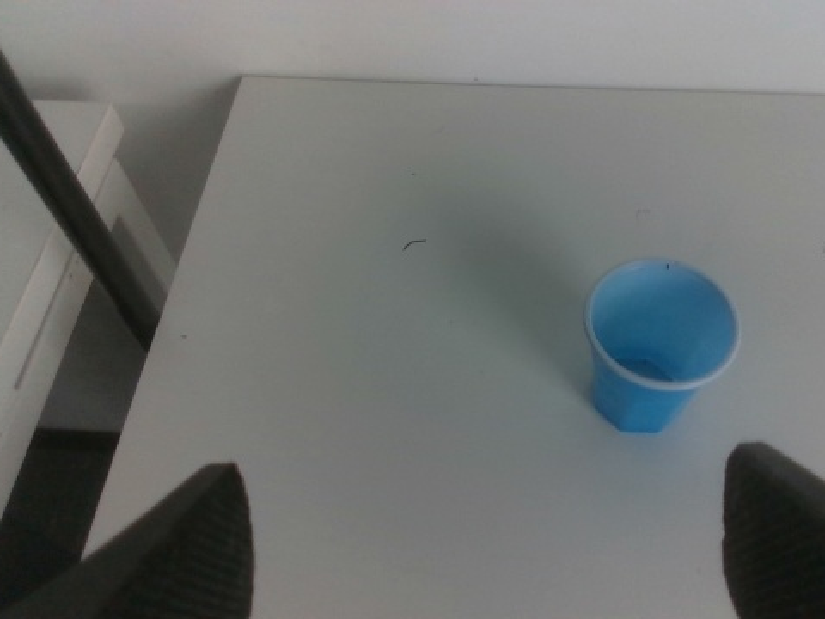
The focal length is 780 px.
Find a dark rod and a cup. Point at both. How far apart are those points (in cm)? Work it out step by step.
Dark rod: at (38, 172), depth ~ 35.6 cm
Cup: at (659, 344), depth ~ 42.4 cm
Difference across the image ~ 31.0 cm
Depth difference = 42.4 - 35.6 = 6.8 cm
Total distance = sqrt(difference across the image**2 + depth difference**2) = sqrt(31.0**2 + 6.8**2) = 31.7 cm
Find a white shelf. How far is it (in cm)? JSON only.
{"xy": [6, 344], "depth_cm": 45.5}
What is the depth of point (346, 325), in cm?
46.0
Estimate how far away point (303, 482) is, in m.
0.405
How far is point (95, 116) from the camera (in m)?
0.557
